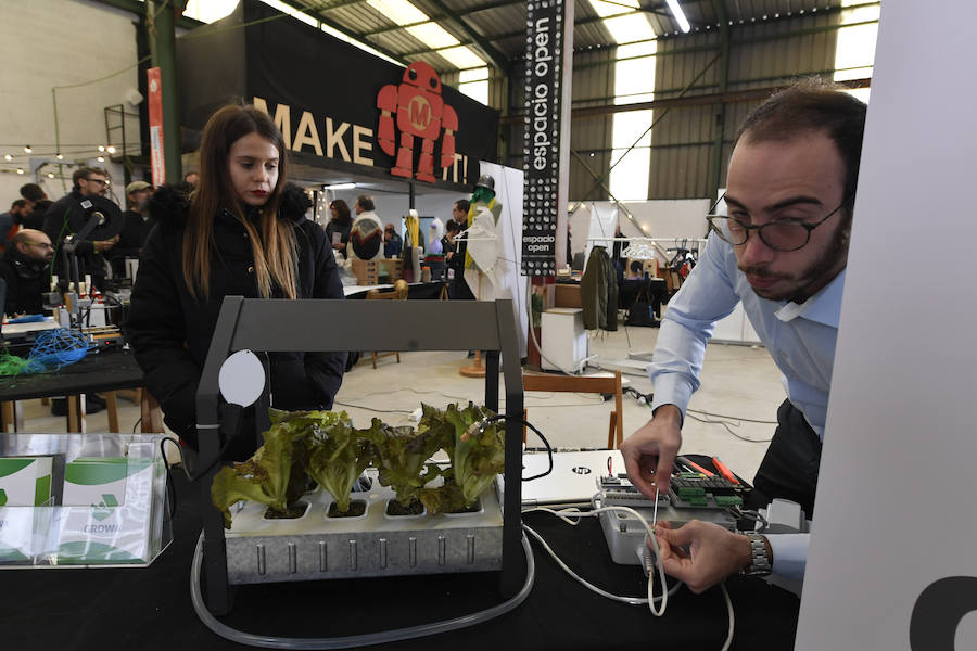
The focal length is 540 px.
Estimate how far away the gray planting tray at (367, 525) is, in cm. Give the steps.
Endpoints: (224, 536), (502, 520)
Actual size: about 36.7 cm
Size in pixels = sqrt((502 - 224)^2 + (536 - 520)^2) = 278 px
Distance = focal length * actual size / size in pixels = 540 * 36.7 / 278 = 71.3 cm
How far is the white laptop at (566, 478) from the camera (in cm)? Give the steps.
Endpoints: (523, 475), (624, 473)
Actual size: about 22.5 cm
Size in pixels = sqrt((624 - 523)^2 + (475 - 473)^2) = 101 px
Distance = focal length * actual size / size in pixels = 540 * 22.5 / 101 = 120.3 cm
